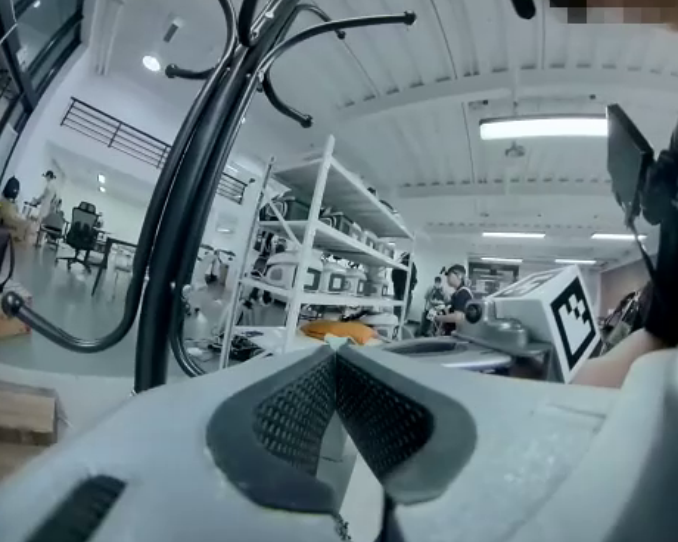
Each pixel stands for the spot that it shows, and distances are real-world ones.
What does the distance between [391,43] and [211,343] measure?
3.059 m

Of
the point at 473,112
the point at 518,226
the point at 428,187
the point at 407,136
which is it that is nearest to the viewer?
the point at 473,112

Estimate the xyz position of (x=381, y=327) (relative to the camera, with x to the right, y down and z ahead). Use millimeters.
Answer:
(444, 610, 2358)

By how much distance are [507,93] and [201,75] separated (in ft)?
7.068

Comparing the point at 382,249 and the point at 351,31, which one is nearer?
the point at 351,31

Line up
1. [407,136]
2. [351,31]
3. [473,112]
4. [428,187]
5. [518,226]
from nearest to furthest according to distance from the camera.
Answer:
1. [351,31]
2. [473,112]
3. [407,136]
4. [428,187]
5. [518,226]

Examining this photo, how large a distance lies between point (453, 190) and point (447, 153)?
86.9 centimetres

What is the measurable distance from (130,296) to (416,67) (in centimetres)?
224.0

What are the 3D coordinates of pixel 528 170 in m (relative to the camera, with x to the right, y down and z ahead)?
(2.621, -1.285, 2.318)

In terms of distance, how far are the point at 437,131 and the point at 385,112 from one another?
0.776m

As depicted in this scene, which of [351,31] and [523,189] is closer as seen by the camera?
[351,31]

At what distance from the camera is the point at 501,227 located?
418.5cm

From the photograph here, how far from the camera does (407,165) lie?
9.736ft

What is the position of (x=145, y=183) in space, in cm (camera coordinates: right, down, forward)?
(-530.7, -221.4, 457.6)

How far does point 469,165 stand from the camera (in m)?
2.612

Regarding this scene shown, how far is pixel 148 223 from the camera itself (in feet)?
0.520

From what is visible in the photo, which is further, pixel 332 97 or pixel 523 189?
pixel 523 189

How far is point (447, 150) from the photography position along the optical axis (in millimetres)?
2432

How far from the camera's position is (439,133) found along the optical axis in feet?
7.023

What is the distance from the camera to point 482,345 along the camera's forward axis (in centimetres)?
15.0

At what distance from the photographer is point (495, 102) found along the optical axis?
1.464 m

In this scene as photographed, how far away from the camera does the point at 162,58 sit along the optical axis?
2.719 metres

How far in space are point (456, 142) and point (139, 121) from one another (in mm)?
7365
